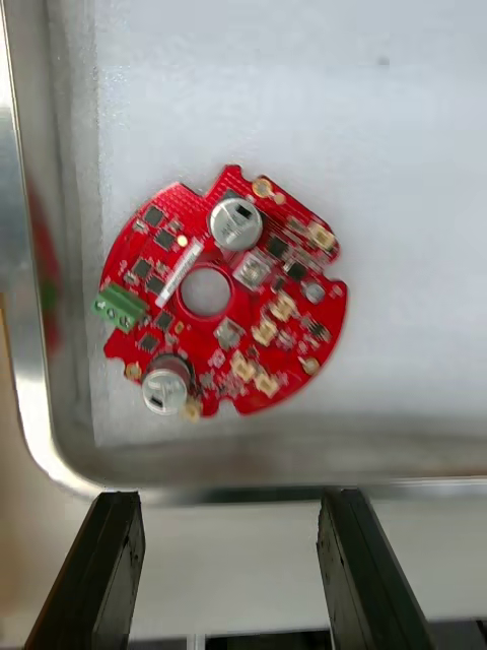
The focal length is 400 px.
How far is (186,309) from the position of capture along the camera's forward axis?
0.491 ft

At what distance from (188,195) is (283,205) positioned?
1.33 inches

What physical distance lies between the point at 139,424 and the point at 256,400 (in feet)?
0.168

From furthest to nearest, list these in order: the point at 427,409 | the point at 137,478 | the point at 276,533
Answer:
the point at 276,533
the point at 427,409
the point at 137,478

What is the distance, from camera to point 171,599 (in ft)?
0.735

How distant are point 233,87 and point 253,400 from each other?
11.3cm

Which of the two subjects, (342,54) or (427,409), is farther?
(427,409)

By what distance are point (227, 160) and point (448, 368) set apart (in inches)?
5.21

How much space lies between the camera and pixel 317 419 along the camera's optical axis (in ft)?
0.595

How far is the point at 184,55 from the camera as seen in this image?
0.419 ft

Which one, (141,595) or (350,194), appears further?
(141,595)

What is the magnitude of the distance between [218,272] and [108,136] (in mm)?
59

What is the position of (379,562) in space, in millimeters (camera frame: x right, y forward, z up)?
(29, 77, -48)

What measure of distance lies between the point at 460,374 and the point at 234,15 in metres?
0.169

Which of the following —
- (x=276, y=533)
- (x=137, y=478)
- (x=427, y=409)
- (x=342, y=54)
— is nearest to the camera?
(x=342, y=54)

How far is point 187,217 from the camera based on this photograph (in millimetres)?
141

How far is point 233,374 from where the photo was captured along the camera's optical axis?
0.155 metres

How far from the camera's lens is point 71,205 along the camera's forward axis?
0.138 m

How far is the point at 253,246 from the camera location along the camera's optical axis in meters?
0.143

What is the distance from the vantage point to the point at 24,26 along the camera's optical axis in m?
0.111

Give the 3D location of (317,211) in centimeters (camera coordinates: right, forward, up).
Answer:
(3.1, 15.0, 3.9)

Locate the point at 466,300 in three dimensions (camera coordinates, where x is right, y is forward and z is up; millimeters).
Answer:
(99, 168, 6)

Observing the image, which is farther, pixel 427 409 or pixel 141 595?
pixel 141 595
